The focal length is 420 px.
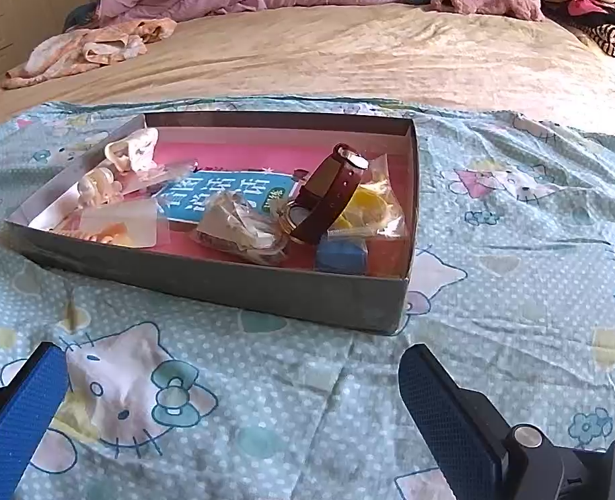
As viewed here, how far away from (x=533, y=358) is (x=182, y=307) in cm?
21.7

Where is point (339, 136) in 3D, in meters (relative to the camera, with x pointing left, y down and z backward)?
(-0.034, -0.110, -0.398)

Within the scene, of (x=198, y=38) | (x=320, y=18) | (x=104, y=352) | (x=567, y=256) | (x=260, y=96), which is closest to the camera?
(x=104, y=352)

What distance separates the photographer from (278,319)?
24.4 cm

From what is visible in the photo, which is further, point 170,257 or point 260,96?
point 260,96

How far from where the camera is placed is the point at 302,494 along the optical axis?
165 mm

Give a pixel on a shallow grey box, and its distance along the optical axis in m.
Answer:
(236, 286), 0.234 m

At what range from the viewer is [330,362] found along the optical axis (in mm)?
223

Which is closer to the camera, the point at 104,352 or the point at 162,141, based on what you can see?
the point at 104,352

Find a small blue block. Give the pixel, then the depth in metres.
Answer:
[340, 256], 0.245 metres

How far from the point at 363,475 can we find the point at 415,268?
14.2 cm

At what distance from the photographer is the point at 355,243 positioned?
0.247 meters

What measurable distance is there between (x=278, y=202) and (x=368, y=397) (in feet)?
0.510

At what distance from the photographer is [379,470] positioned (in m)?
0.173

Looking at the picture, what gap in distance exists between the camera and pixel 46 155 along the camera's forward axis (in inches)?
17.36

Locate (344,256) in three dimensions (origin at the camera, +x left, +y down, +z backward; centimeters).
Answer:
(-2.2, 0.4, -24.4)

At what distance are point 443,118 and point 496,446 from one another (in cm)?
46.0

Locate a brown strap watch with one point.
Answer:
(327,192)

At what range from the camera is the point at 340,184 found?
9.37 inches

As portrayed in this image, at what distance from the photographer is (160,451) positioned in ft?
0.589
